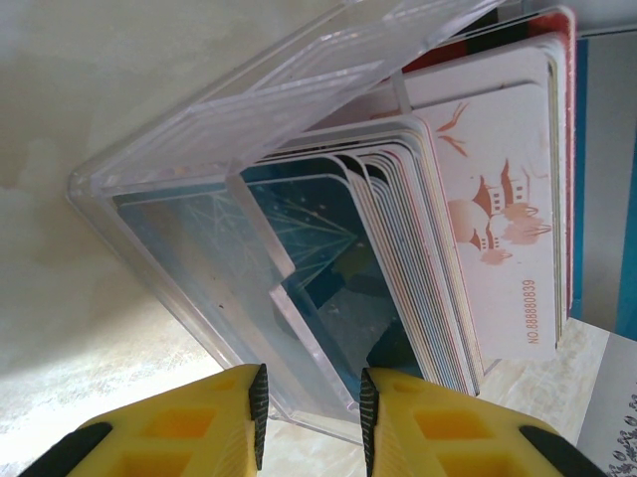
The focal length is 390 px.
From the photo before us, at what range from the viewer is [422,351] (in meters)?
0.082

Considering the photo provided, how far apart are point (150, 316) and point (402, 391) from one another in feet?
0.220

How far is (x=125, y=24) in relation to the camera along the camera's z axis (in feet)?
0.272

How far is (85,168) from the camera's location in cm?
8.5

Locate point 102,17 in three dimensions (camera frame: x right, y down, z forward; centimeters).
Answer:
(-4.3, -4.7, 8.0)

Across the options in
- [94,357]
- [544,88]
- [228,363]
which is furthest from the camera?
[228,363]

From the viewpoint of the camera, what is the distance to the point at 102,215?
0.090 m

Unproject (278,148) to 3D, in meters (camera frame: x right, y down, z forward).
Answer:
(-0.005, -0.015, 0.062)

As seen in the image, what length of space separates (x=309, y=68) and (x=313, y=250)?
0.144 feet

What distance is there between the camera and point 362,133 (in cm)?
6.3

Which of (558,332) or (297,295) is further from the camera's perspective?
(558,332)

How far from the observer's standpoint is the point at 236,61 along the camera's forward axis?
10.0cm

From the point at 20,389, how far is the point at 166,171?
2.54 inches

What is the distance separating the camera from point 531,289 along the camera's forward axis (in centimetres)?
9.8

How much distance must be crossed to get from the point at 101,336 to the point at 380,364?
0.068 meters

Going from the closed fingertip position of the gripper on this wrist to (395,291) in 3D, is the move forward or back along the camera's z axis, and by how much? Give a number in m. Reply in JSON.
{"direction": "back", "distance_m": 0.023}

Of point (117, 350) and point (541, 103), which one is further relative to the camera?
point (117, 350)

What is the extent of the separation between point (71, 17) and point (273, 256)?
0.063 metres

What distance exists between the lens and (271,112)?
7.2 cm

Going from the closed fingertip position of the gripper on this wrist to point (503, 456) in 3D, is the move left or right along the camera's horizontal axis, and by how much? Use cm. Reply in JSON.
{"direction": "right", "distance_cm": 2.7}

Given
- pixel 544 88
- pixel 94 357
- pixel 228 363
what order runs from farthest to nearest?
pixel 228 363 → pixel 94 357 → pixel 544 88

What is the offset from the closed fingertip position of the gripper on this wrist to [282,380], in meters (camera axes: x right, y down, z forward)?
(-0.009, 0.006, 0.019)

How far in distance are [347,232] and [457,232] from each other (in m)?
0.039

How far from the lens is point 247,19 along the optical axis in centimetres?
9.9

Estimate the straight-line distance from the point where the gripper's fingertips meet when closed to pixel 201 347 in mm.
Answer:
40

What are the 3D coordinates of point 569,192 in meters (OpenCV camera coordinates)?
(0.058, -0.011, 0.087)

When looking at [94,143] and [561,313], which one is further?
[561,313]
